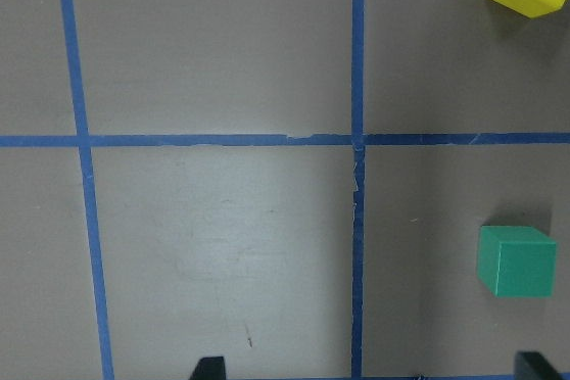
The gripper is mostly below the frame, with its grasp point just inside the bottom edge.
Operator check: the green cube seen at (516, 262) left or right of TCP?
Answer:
Right!
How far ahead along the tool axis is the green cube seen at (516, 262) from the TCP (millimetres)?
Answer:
I'd say 232 mm.
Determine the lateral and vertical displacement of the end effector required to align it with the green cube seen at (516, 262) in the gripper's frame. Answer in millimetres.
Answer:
The gripper should go 140 mm to the right and 24 mm down.
